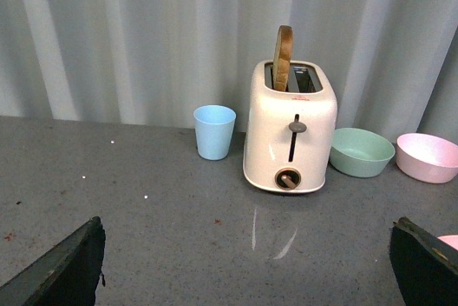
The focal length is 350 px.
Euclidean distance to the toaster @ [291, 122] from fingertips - 40.4 cm
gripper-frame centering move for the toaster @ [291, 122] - 9.9 cm to the right; 13.2 cm down
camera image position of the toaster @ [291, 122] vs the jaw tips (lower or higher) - higher
